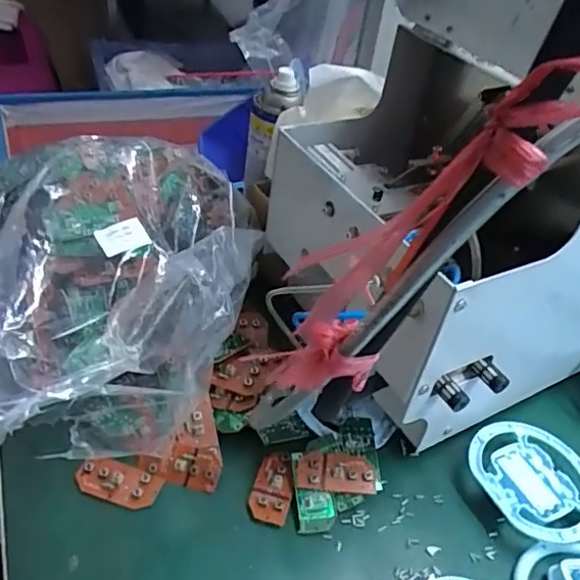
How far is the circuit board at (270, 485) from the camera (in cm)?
43.6
